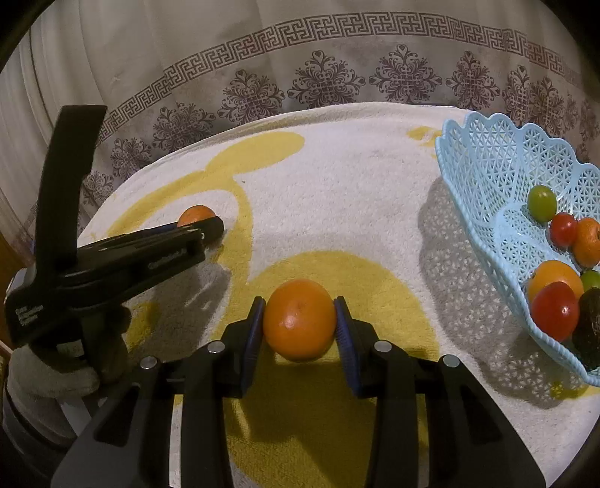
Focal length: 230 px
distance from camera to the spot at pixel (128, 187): 37.2 cm
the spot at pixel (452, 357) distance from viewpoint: 6.3 cm
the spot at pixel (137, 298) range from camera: 17.6 cm
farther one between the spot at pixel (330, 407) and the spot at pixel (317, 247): The spot at pixel (317, 247)
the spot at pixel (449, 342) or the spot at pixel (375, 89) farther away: The spot at pixel (375, 89)
